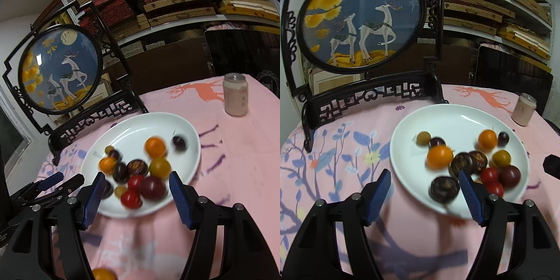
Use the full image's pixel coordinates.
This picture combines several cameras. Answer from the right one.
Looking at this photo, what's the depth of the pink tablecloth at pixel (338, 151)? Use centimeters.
approx. 23.3 cm

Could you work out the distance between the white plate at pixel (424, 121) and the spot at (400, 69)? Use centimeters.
approx. 85.1 cm

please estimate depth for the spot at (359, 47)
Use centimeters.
approx. 21.7 cm

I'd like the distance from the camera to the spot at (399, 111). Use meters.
approx. 0.341 m

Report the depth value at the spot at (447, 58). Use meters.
approx. 0.873 m

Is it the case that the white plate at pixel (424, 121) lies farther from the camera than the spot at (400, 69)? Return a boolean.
false

